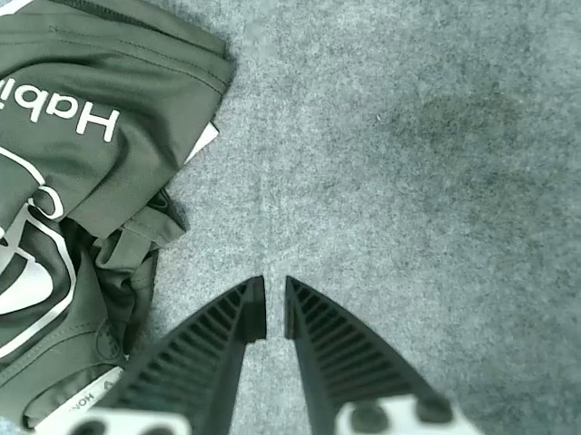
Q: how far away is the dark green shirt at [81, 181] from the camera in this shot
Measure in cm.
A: 21.5cm.
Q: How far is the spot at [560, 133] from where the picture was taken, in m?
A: Roughly 0.227m.
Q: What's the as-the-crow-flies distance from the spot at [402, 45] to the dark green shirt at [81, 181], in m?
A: My estimate is 0.192m.
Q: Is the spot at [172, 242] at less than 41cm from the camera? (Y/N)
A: Y.
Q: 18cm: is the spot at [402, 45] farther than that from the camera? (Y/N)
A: Y.
